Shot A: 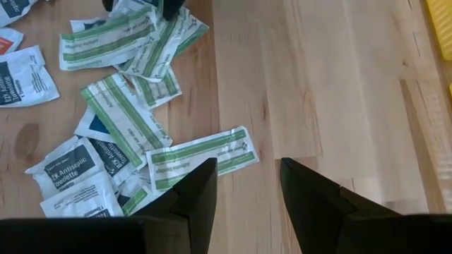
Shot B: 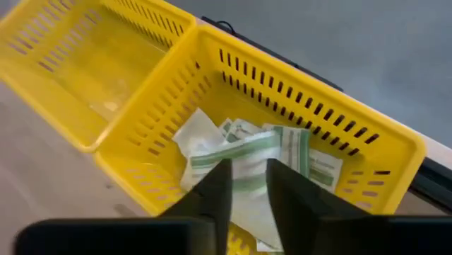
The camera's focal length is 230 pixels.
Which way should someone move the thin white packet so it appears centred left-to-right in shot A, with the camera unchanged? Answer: Right
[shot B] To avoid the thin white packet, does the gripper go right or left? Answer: Left
